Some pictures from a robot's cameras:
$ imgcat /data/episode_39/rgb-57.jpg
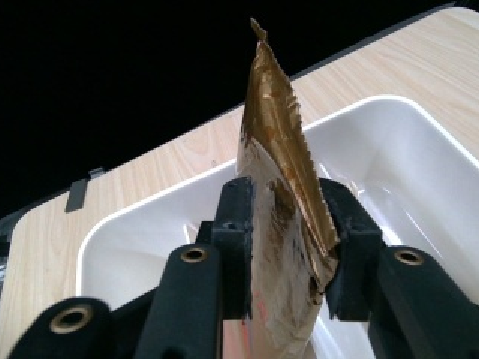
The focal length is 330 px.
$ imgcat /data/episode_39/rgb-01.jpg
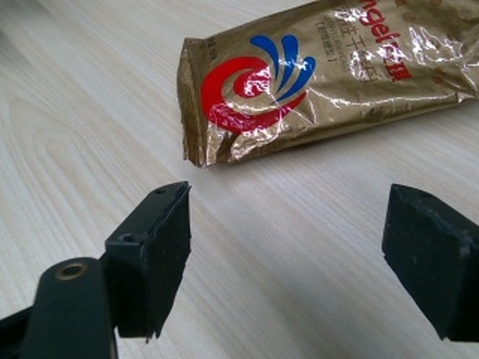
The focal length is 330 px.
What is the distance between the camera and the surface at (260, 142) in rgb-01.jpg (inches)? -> Approximately 5.9 inches.
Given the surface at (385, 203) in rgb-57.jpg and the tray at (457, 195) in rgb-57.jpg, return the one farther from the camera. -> The surface at (385, 203) in rgb-57.jpg.
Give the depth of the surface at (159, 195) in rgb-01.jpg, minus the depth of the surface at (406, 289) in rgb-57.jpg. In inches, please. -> 1.3 inches.
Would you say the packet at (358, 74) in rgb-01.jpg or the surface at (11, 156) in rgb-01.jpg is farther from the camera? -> The surface at (11, 156) in rgb-01.jpg.
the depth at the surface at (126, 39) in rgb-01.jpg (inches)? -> Approximately 8.9 inches.
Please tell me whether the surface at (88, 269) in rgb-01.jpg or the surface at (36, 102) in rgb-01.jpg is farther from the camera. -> The surface at (36, 102) in rgb-01.jpg.
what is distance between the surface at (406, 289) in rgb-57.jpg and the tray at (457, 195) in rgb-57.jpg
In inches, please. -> Approximately 6.4 inches.
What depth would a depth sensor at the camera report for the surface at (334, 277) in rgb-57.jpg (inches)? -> Approximately 3.1 inches.
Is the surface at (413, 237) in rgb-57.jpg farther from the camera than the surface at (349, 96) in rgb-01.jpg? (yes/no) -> Yes.
